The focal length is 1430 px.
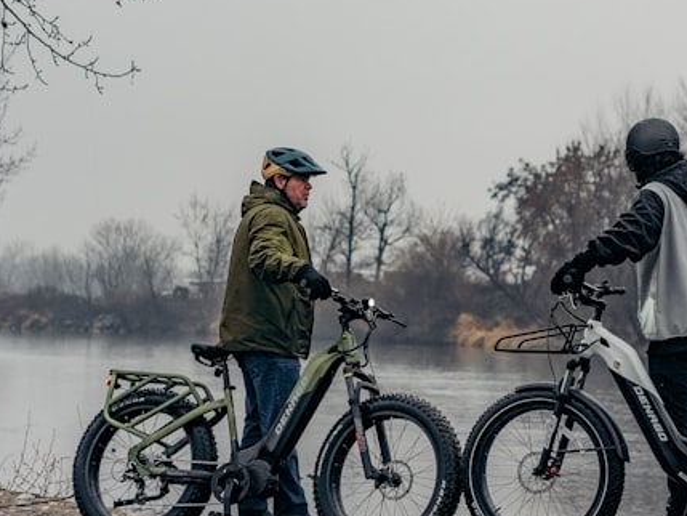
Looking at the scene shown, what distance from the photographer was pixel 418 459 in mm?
6549

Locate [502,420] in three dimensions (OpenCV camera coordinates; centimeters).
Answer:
(72, 74, 647)

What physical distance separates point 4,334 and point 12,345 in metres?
11.6

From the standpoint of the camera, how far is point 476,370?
126ft

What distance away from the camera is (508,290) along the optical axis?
192 feet

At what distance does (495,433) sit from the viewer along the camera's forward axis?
647cm

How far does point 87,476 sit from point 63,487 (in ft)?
20.2

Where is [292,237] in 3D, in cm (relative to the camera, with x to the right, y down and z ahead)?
(-25, -10, 717)

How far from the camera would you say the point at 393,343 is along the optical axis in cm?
5642

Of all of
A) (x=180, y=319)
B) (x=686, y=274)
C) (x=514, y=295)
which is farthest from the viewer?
(x=180, y=319)

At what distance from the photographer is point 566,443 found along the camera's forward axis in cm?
638

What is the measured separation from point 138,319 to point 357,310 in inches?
2566

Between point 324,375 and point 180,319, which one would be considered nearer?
point 324,375

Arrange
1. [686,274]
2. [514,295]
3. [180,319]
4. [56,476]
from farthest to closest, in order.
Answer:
[180,319] > [514,295] > [56,476] > [686,274]

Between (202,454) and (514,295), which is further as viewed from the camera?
(514,295)

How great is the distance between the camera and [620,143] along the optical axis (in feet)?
184

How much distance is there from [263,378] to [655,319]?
1990 millimetres

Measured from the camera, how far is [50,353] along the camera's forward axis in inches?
1897

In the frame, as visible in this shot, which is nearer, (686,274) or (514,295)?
(686,274)

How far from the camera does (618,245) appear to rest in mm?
6260

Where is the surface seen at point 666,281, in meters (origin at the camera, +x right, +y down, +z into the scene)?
(1.48, 0.10, 6.45)

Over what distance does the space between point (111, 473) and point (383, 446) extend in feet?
4.93

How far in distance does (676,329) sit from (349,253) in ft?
206
